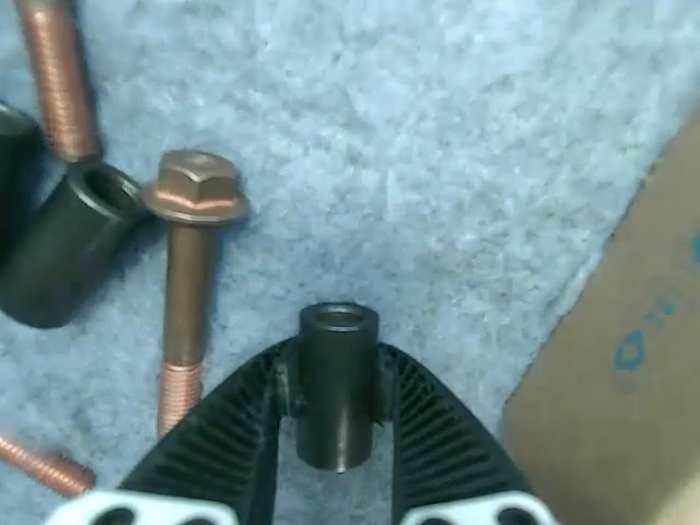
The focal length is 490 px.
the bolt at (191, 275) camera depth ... 10.5 cm.
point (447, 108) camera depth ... 10.0 cm.
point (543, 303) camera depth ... 11.5 cm.
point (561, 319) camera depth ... 11.5 cm.
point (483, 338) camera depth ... 11.9 cm.
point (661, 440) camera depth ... 7.5 cm.
